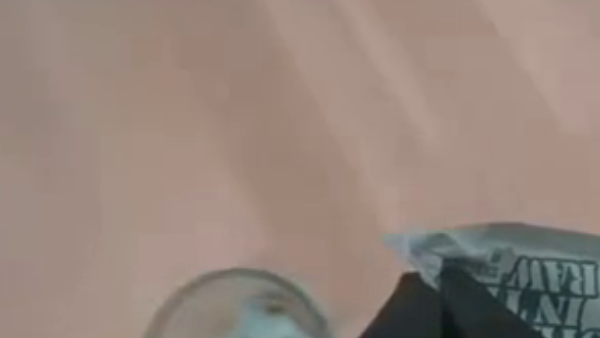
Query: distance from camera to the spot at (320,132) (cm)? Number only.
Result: 31.2
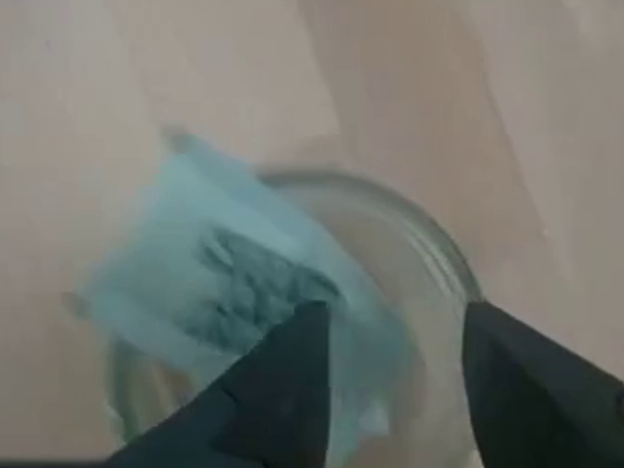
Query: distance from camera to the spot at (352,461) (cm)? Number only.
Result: 16.1
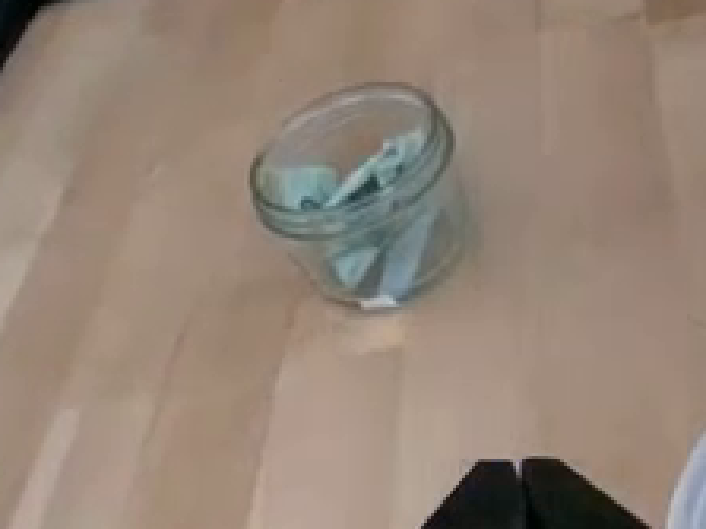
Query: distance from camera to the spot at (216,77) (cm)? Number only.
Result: 53.4
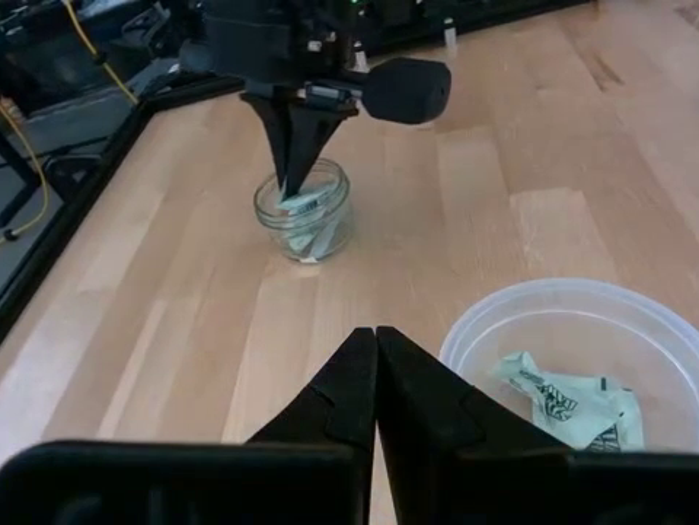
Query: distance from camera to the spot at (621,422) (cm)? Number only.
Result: 21.4
